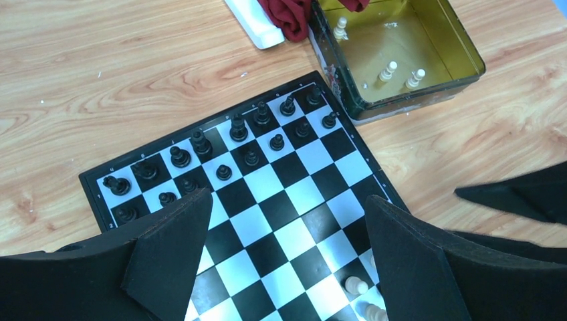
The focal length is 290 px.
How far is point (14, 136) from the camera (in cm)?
29.7
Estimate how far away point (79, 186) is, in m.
0.291
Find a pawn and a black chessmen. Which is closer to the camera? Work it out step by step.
Pawn: at (410, 80), depth ~ 36.7 cm
Black chessmen: at (119, 184), depth ~ 27.1 cm
Comparison: 27.1 < 36.7
Answer: black chessmen
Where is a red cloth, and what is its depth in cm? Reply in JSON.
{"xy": [290, 16], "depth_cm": 33.9}
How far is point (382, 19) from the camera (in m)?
0.403
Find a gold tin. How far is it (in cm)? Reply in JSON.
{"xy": [408, 33], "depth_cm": 40.2}
